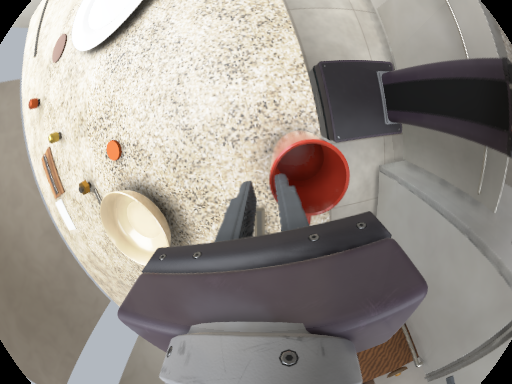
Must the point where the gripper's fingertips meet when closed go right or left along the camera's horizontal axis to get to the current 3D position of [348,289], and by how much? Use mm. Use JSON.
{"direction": "right", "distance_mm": 16}

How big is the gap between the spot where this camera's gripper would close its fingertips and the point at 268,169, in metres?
0.094

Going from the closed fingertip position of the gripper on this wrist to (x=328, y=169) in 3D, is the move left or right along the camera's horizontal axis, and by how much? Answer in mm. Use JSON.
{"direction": "right", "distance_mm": 89}

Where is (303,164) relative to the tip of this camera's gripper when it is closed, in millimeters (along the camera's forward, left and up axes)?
(73, -61, 37)

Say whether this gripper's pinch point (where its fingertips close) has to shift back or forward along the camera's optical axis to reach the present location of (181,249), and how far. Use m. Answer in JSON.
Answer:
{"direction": "back", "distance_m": 0.106}

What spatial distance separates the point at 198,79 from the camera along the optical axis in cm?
22.0

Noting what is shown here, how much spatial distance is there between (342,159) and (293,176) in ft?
0.366

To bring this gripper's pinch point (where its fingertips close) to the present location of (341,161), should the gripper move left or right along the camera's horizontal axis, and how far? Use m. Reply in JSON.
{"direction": "right", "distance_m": 0.079}

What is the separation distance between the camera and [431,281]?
0.492 metres

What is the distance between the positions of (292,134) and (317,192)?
82 mm

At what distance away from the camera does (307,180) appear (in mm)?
266

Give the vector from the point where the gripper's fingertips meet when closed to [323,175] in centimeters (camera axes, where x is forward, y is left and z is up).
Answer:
(5.5, -8.6, 2.0)

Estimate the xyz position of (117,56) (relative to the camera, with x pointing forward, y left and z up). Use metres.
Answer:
(0.191, 0.261, 0.255)

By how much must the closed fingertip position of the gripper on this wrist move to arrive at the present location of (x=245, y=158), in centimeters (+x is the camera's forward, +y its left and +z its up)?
(8.3, 2.6, 4.7)

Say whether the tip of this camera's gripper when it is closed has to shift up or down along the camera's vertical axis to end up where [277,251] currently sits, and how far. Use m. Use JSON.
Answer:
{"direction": "down", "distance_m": 0.026}

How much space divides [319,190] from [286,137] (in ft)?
0.267

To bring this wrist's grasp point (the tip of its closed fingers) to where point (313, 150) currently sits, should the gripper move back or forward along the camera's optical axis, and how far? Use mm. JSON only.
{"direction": "forward", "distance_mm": 62}

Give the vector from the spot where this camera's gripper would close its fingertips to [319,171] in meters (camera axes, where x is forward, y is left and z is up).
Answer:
(0.073, -0.087, 0.027)

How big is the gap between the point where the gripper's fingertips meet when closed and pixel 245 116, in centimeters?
12.2

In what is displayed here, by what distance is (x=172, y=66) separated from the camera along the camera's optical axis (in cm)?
21.0
